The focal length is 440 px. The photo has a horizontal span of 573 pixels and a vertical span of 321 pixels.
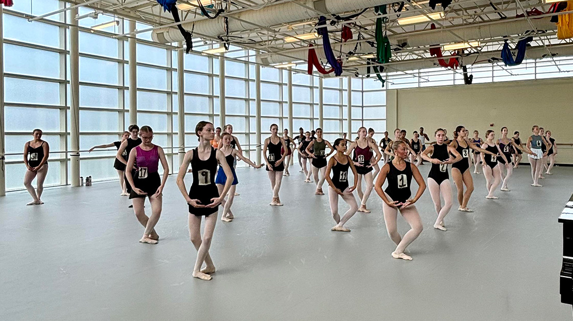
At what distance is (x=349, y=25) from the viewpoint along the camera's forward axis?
45.3 feet

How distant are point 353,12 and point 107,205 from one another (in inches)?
412

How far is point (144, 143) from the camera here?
5973 millimetres

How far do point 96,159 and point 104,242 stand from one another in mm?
10647

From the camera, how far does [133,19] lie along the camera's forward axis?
48.0 feet

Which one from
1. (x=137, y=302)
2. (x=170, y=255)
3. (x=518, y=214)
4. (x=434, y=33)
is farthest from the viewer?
(x=434, y=33)

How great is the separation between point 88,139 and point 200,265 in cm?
1291

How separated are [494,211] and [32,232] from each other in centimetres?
853

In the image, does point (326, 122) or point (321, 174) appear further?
point (326, 122)

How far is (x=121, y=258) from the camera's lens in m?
5.50

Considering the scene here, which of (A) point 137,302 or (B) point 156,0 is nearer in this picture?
(A) point 137,302

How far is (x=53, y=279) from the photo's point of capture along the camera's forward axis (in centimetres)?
471

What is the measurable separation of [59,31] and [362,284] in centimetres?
1453

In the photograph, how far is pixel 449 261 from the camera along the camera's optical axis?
530 centimetres

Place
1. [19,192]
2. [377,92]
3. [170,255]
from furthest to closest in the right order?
1. [377,92]
2. [19,192]
3. [170,255]

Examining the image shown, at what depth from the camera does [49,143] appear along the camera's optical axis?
48.7 ft

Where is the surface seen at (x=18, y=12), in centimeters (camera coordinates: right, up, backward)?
(-814, 450, -1332)

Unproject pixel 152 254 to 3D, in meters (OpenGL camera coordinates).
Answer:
(-1.74, -1.22, -5.68)

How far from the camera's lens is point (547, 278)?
4.57m

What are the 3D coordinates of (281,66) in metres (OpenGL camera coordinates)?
(-0.26, 4.45, -20.80)

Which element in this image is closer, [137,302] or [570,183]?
[137,302]

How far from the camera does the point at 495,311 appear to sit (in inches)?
147

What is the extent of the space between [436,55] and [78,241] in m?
16.0
